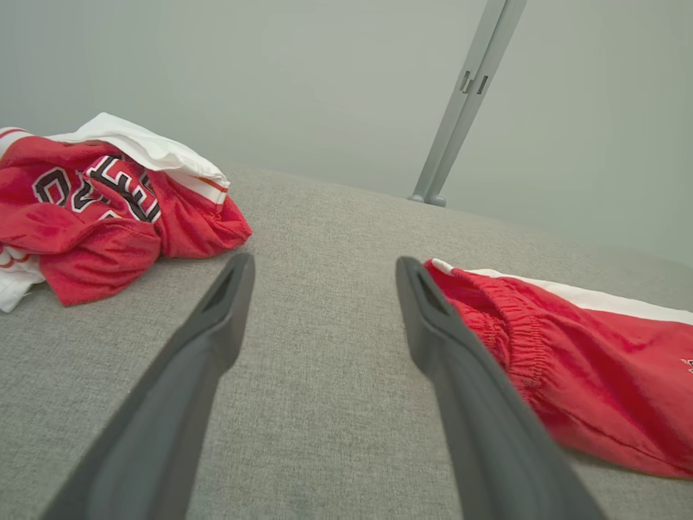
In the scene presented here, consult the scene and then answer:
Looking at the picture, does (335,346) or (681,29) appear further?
(681,29)

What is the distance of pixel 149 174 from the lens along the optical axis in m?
0.219

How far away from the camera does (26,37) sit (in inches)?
21.09

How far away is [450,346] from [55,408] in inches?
7.50

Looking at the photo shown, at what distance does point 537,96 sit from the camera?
0.678m

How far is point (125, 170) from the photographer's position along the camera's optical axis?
0.696 feet

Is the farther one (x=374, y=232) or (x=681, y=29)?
(x=681, y=29)

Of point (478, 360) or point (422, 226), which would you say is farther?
point (422, 226)

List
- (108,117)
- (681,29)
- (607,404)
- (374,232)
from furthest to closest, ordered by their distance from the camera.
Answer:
(681,29) > (374,232) > (108,117) > (607,404)

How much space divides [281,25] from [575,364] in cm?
62.4

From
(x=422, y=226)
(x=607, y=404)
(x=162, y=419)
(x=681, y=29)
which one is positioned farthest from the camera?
(x=681, y=29)

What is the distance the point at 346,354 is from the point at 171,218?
0.145 meters

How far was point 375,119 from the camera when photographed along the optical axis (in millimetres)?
674

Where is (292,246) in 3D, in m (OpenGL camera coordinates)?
(-0.046, 0.011, -0.297)

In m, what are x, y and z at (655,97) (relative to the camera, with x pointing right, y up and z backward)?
(0.592, 0.311, -0.693)

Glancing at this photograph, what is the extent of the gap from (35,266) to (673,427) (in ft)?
1.251

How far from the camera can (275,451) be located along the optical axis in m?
0.174

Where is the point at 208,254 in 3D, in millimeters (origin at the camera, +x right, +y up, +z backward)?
(-101, 4, -249)

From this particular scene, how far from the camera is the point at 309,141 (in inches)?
27.09

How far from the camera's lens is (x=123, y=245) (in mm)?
200

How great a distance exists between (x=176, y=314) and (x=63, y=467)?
0.306 ft

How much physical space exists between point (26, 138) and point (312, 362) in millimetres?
233

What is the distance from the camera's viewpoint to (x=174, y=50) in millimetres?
575
